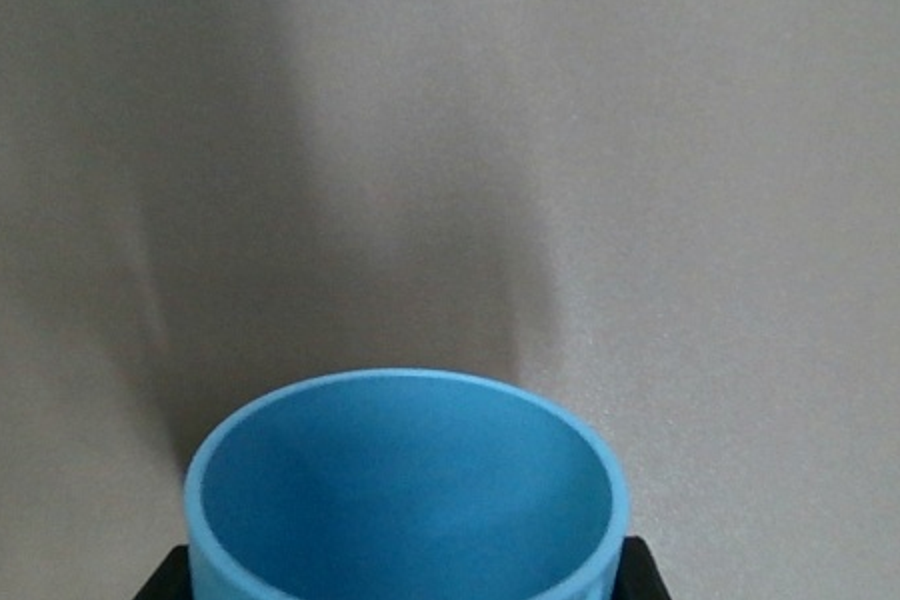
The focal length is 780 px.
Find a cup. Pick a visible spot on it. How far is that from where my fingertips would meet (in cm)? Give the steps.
Where the fingertips would meet: at (410, 565), depth ≈ 16.4 cm
Cup: at (409, 531), depth ≈ 17.0 cm
Ahead = object depth − fingertip depth = 17.0 − 16.4 = 0.6 cm
Right of the fingertips ≈ -0.1 cm
Down from the fingertips ≈ -0.5 cm
Distance = √(ahead² + right² + down²) = √(0.6² + (-0.1)² + (-0.5)²) = 0.8 cm
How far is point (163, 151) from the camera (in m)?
0.170
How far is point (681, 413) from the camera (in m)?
0.192
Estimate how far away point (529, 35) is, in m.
0.177
